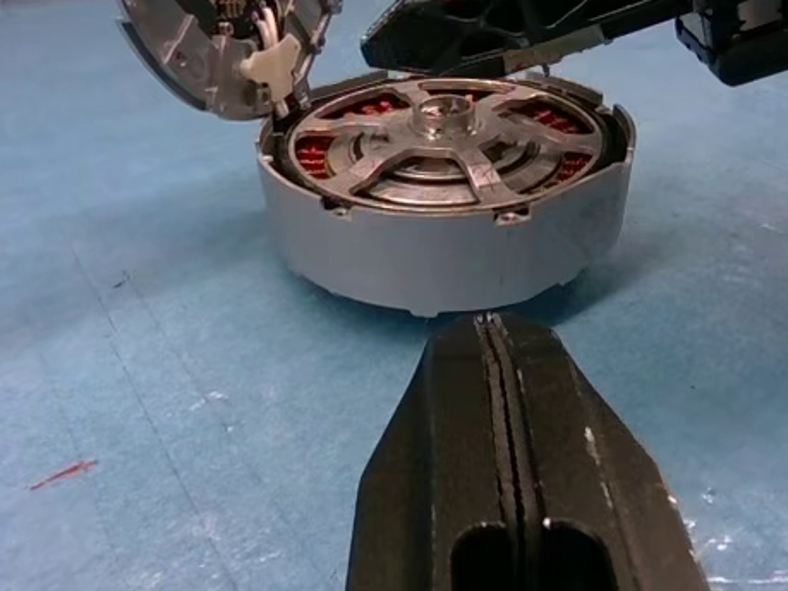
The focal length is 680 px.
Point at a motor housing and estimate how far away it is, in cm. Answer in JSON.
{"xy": [443, 215], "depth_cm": 13.7}
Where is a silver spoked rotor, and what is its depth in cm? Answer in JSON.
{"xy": [450, 138], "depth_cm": 16.6}
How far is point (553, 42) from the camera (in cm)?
14.7
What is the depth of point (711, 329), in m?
0.156
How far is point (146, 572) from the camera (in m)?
0.110
